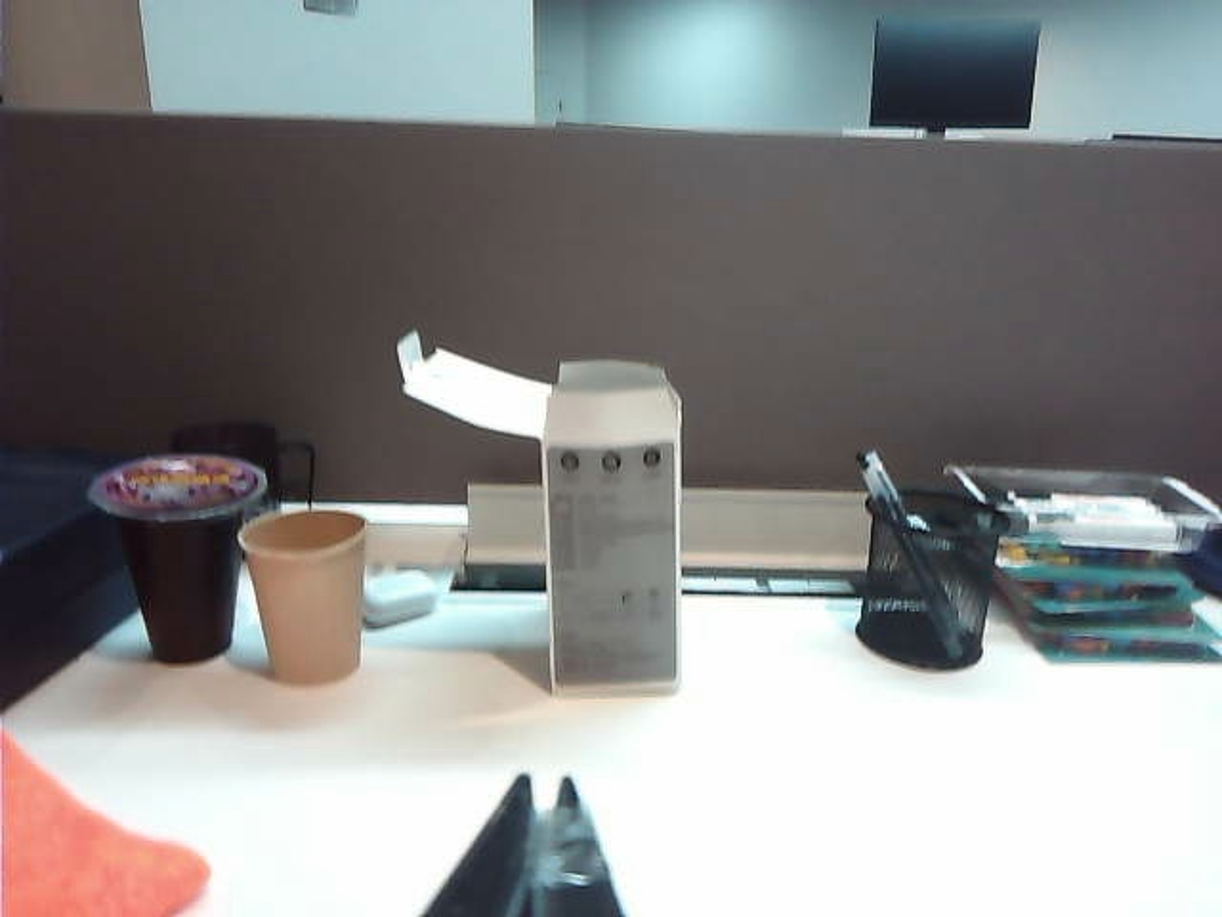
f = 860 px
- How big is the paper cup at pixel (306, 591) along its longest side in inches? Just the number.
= 4.2
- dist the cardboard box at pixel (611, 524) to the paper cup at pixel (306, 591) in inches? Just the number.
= 7.3
